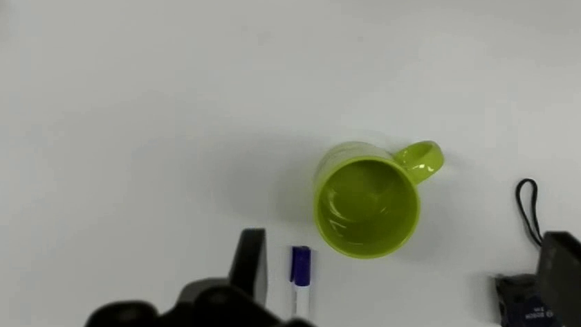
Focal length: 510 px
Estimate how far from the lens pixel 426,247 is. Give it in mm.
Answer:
around 507 mm
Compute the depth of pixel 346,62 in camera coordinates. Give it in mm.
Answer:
around 482 mm
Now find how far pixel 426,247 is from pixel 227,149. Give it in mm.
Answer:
around 222 mm
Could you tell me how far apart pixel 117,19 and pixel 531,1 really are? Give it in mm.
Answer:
around 381 mm
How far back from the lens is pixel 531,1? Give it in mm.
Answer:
around 465 mm
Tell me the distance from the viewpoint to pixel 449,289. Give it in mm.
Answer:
around 513 mm
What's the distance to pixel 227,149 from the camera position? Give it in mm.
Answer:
around 498 mm
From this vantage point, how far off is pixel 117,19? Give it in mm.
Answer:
around 484 mm
